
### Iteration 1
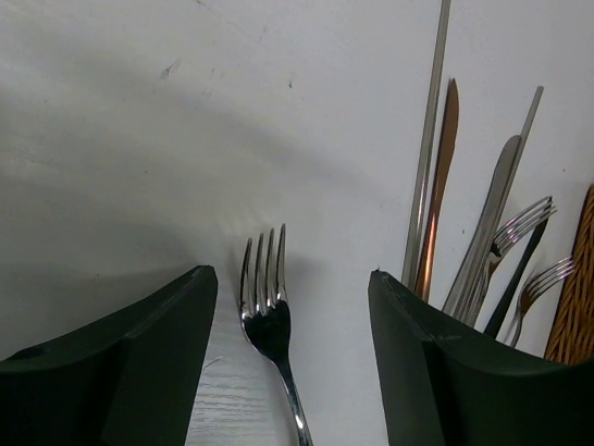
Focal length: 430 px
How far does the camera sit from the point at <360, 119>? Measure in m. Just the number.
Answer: 0.196
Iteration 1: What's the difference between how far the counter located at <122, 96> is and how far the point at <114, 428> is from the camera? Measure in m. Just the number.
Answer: 0.055
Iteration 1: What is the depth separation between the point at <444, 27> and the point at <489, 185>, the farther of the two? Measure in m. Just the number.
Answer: 0.055

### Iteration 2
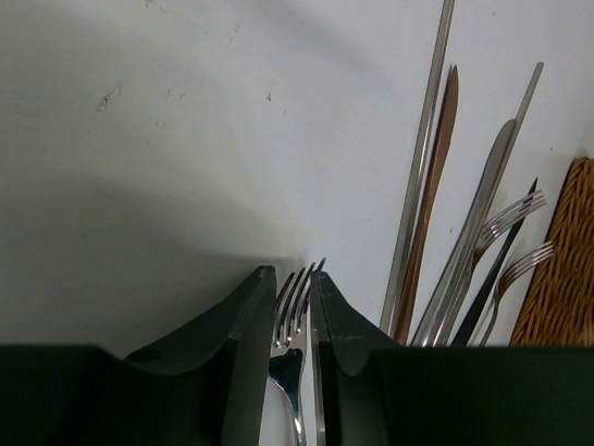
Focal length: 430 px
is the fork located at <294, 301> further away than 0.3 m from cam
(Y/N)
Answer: N
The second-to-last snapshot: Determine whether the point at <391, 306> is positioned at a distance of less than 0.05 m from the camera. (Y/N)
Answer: N

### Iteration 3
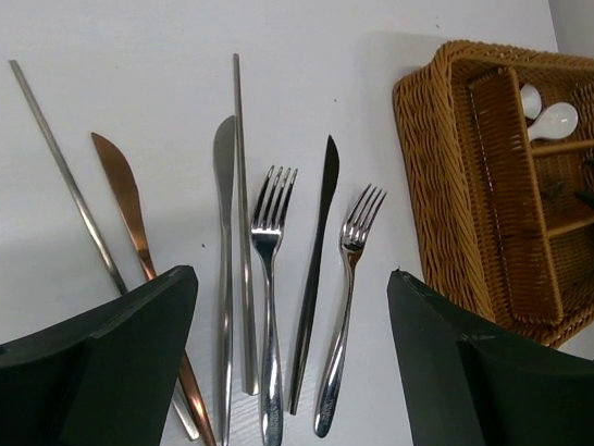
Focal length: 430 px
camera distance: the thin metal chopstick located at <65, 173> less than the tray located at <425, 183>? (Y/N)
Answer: Y
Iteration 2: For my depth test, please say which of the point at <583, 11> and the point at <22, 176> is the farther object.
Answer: point at <583, 11>

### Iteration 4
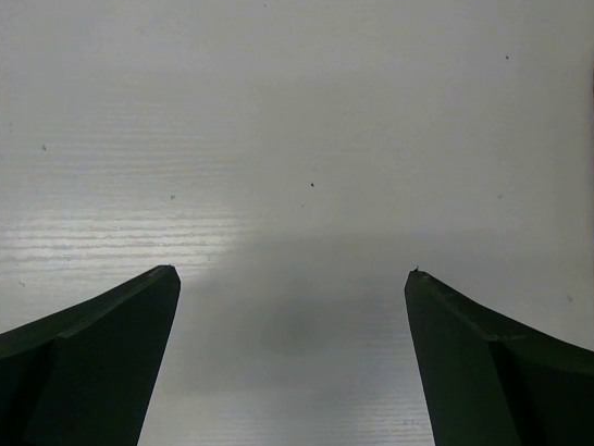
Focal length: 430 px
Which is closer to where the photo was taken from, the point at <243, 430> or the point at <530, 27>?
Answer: point at <243, 430>
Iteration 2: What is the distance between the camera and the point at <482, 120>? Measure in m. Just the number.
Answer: 0.244
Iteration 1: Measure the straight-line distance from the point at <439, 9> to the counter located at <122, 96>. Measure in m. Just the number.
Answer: 0.175
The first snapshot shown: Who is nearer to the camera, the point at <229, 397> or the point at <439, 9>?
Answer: point at <229, 397>
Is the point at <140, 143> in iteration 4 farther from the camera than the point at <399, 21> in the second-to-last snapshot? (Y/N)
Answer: N
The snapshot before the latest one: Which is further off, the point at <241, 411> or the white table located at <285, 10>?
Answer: white table located at <285, 10>
